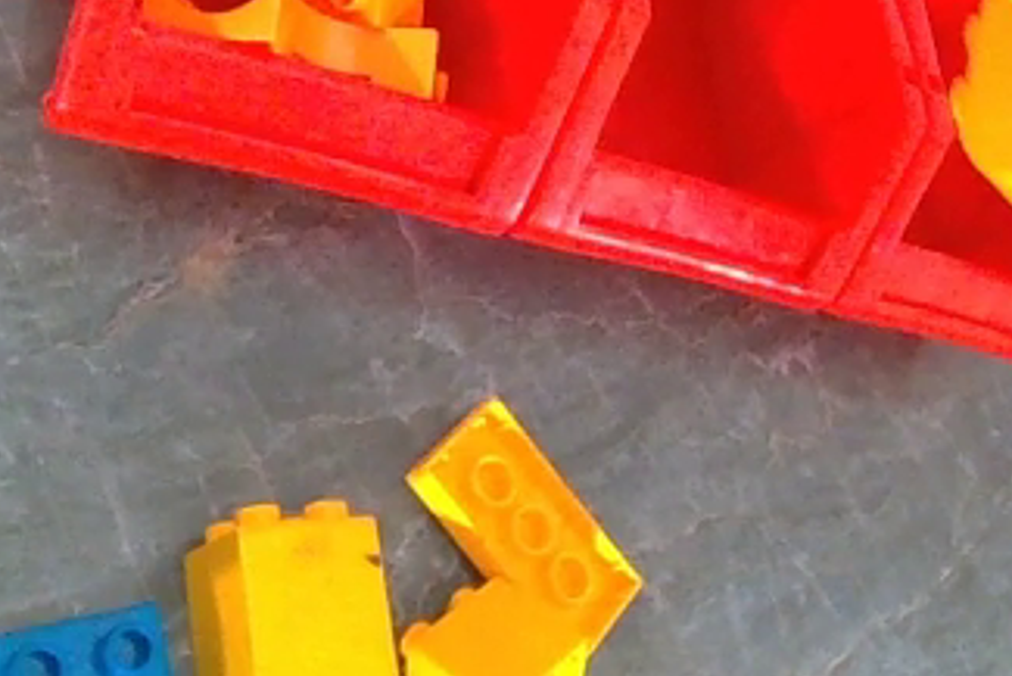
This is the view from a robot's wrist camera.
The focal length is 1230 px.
Query: If a robot mixed up left and right and fetched what it thought was the left one of the yellow lego seen at (291,602) and the yellow block seen at (490,487) in this image, which would it bring, the yellow lego seen at (291,602) or the yellow block seen at (490,487)?
a. the yellow lego b. the yellow block
Result: b
Query: From the viewpoint of someone standing in front of the camera but facing toward the lens, on which side, left or right, does the yellow lego seen at (291,602) sit relative to the yellow block seen at (490,487)?
a. left b. right
Result: b
